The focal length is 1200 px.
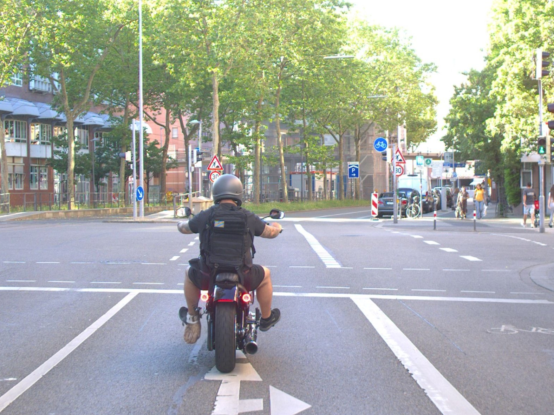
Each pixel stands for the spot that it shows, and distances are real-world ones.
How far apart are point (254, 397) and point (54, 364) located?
87.9 inches

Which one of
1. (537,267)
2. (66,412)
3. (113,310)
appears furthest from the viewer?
(537,267)

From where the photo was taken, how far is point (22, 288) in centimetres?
1727

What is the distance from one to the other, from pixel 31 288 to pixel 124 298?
84.6 inches

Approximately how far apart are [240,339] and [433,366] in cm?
196

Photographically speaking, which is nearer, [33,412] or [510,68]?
[33,412]

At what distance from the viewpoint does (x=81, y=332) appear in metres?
12.3

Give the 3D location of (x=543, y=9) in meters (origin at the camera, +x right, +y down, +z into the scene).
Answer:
(10.77, -7.95, 48.69)

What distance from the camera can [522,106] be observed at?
45223 mm

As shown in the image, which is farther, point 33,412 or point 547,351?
point 547,351

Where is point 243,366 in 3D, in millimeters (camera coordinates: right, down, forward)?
(-269, 1276, 9688)

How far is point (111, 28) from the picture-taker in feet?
235

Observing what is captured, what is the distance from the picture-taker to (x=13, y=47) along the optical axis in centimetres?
6060

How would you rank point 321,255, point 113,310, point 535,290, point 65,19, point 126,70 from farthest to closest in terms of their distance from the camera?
1. point 126,70
2. point 65,19
3. point 321,255
4. point 535,290
5. point 113,310

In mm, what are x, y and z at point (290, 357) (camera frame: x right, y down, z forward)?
(122, 1315, 10600)

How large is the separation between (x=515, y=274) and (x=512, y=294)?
10.8 ft

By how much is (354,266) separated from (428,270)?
144 centimetres

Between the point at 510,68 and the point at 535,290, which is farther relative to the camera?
the point at 510,68

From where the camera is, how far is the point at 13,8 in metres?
60.2

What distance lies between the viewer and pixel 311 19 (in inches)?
2455

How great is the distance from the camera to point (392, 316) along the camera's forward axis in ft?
45.4

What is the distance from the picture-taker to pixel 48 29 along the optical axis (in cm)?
6188

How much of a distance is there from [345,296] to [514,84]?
34.0 m
